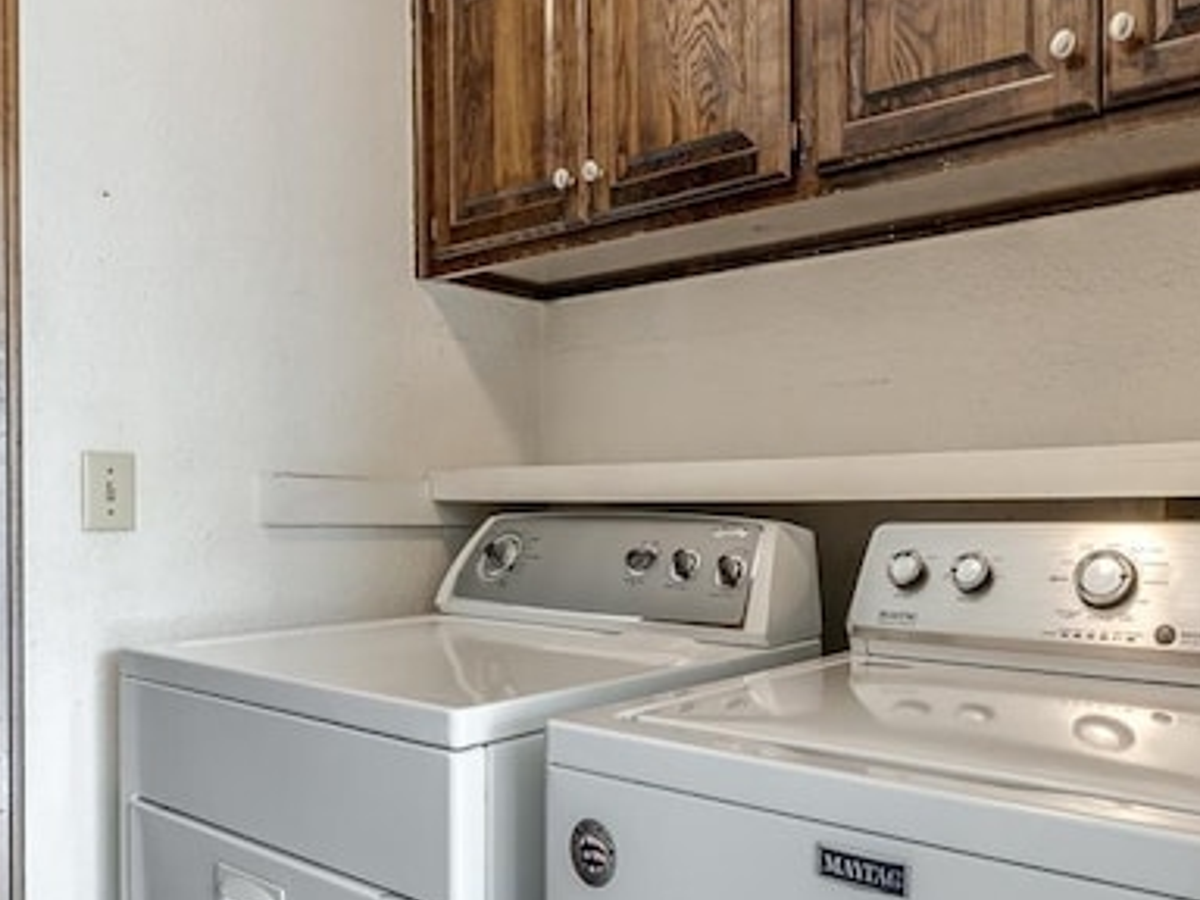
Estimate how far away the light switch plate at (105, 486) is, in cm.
155.7
